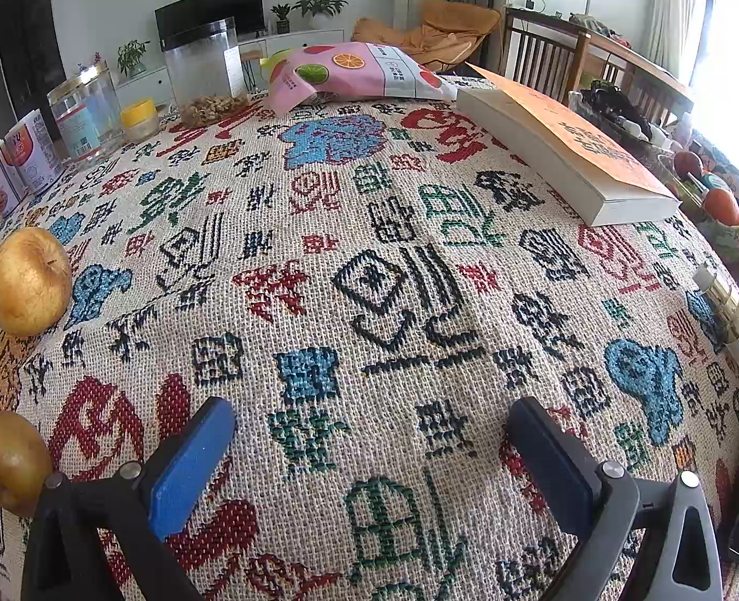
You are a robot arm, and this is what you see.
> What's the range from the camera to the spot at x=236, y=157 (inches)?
8.8 in or so.
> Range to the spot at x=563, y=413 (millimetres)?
I'd say 105 mm.
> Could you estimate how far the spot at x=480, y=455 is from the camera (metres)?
It's 0.098 m away.
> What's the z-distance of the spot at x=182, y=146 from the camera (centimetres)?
I'd say 25.4 cm.
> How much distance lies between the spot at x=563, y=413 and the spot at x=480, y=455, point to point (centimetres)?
It's about 3.9 cm.
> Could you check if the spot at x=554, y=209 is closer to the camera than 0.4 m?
Yes
